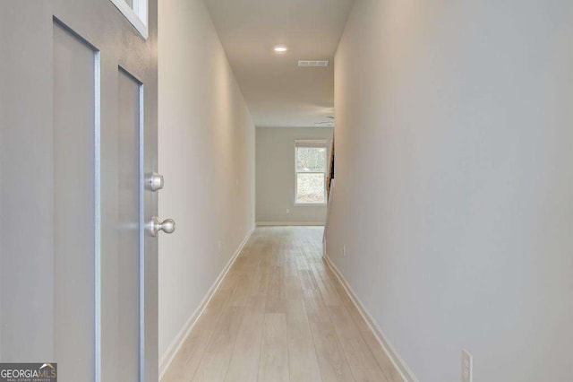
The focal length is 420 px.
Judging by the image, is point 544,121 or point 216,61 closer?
point 544,121

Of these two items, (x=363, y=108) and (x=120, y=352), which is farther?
(x=363, y=108)

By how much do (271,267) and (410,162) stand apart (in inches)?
133

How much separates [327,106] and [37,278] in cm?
781

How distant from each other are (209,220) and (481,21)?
292 cm

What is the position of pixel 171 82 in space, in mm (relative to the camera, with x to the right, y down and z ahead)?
(-657, -616, 2379)

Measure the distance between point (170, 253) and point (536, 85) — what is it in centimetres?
194

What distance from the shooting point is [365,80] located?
3146 mm

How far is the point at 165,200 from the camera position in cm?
222

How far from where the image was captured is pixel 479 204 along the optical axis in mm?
1318

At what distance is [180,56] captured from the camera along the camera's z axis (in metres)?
2.62

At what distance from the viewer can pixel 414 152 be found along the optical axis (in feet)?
6.47

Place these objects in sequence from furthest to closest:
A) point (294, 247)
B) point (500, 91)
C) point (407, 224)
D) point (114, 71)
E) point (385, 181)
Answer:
point (294, 247) → point (385, 181) → point (407, 224) → point (500, 91) → point (114, 71)

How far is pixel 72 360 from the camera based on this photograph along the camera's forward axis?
27.5 inches

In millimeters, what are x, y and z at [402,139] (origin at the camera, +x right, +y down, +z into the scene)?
(606, -269, 2178)

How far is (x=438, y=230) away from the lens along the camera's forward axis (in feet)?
5.47

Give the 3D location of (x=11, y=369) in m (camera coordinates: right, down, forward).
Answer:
(-0.35, 0.23, 0.53)

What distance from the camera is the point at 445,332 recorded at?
1582mm

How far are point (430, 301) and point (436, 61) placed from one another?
0.99 metres

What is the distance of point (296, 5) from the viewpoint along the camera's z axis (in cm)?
362

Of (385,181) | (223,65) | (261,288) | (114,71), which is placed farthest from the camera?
(223,65)

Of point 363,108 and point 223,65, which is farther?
point 223,65

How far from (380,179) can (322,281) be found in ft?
6.62
